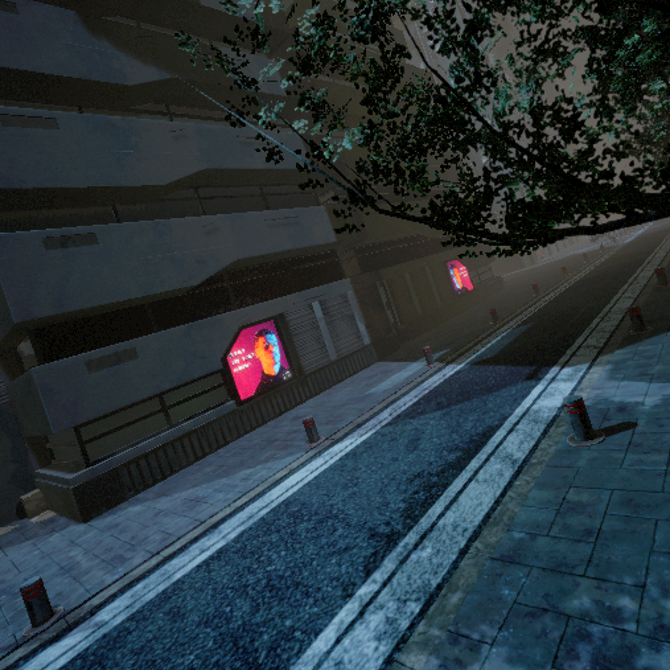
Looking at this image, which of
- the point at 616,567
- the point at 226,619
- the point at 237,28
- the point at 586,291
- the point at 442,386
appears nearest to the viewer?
the point at 237,28

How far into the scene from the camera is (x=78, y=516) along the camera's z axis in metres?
9.69

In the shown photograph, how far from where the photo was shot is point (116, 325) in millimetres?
11944

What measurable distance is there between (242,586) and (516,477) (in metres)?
3.50

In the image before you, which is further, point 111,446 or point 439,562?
point 111,446

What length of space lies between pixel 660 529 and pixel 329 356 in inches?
467

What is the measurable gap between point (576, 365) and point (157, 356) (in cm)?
983

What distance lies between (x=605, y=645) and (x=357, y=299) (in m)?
14.1

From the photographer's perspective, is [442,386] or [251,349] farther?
[251,349]

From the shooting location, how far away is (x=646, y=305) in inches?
421

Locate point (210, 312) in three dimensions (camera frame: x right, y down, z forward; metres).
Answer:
(-3.98, -0.78, 13.86)

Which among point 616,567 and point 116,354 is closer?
point 616,567

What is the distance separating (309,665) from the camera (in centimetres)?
372

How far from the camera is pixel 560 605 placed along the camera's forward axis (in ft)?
10.7

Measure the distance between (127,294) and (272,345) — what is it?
14.6 feet

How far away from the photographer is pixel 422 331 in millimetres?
19920

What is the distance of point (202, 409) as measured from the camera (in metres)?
12.1

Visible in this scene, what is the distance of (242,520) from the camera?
699cm

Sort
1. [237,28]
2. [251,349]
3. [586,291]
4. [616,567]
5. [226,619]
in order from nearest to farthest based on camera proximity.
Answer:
[237,28] < [616,567] < [226,619] < [251,349] < [586,291]

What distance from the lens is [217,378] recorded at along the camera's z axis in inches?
495

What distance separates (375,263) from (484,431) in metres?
14.8

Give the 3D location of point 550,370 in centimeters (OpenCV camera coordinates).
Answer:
(447, 71, 863)

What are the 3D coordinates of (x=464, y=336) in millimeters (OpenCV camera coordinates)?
(4858, 5, 15607)
